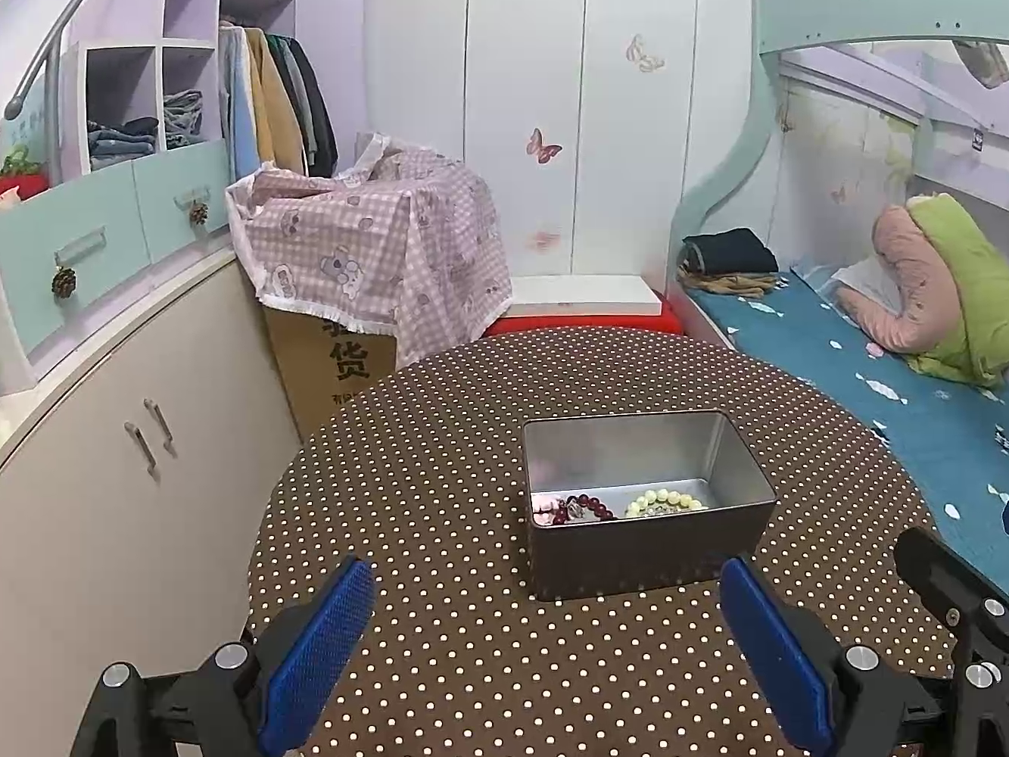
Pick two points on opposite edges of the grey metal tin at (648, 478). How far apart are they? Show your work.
Physical size ≈ 11.7 cm
Endpoints: (644, 413), (656, 589)
Apparent size = √((656 - 644)² + (589 - 413)²) = 176 px
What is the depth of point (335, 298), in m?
0.946
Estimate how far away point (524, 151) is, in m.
1.441
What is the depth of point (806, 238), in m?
1.618
